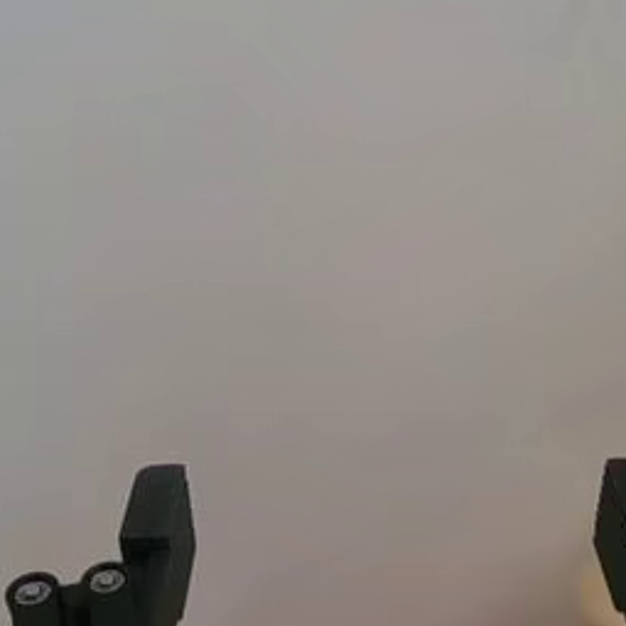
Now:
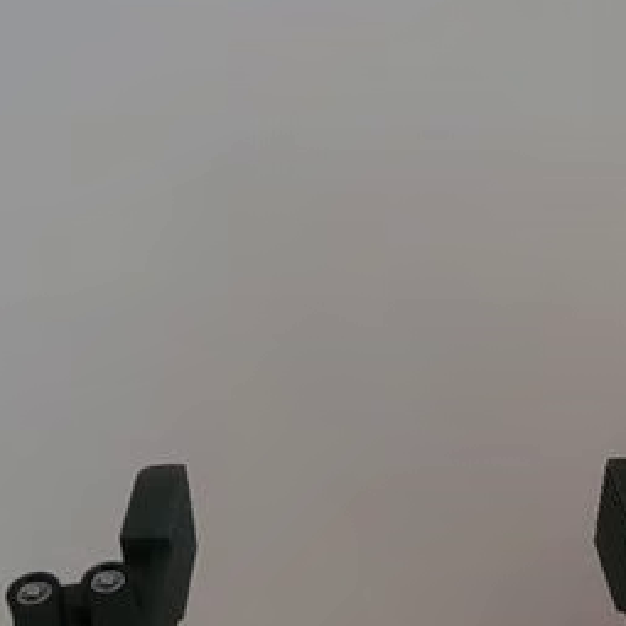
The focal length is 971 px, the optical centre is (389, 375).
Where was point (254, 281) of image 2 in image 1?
out of view
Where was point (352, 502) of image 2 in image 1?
out of view
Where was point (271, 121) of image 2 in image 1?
out of view
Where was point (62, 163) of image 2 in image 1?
out of view
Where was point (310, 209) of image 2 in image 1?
out of view
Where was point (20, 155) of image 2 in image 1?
out of view
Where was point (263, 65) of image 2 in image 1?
out of view
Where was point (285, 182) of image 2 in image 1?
out of view
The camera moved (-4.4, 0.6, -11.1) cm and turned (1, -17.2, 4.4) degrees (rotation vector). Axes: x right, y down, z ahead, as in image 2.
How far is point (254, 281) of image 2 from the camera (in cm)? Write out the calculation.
Same point in image 1: out of view, so can't triangulate
Depth ≈ 45.1 cm
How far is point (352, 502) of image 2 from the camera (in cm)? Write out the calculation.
Same point in image 1: out of view, so can't triangulate
Depth ≈ 47.2 cm
